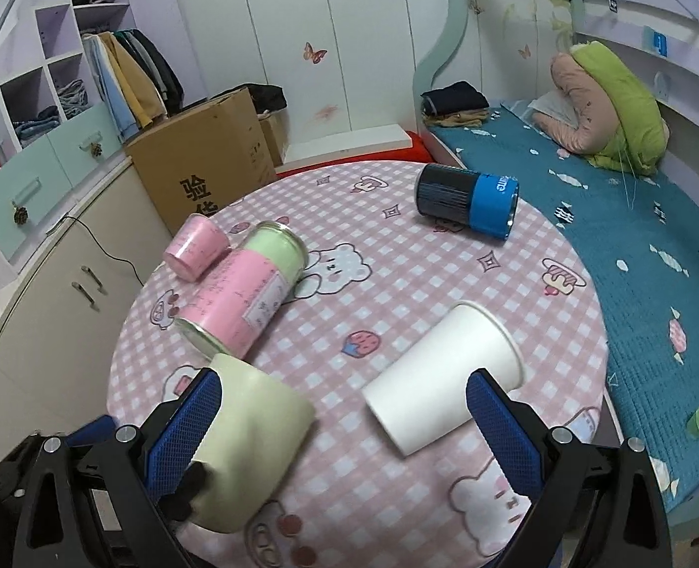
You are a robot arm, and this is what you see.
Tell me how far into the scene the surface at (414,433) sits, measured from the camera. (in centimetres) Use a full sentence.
The depth of the surface at (414,433) is 15.6 cm.
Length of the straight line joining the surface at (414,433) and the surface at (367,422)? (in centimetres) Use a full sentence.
Going straight from the surface at (414,433) to the surface at (367,422) covers 5.9 cm.
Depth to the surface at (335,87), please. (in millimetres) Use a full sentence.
In camera coordinates, the surface at (335,87) has a depth of 1405 mm.
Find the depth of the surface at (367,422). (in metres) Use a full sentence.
Measured from the camera, the surface at (367,422) is 0.208 m away.
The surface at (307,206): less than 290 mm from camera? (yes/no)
no
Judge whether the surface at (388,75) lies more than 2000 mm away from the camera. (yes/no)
no
